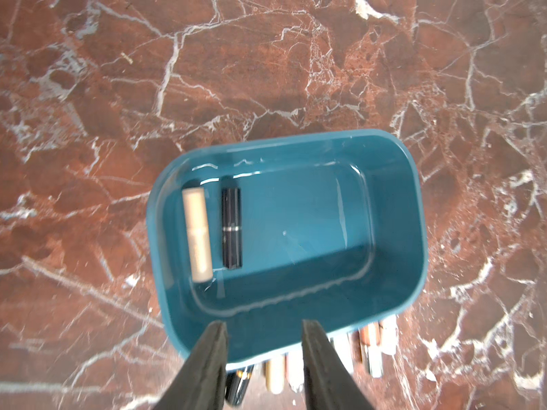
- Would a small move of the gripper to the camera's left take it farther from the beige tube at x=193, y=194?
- no
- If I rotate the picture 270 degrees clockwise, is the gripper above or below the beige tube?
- above
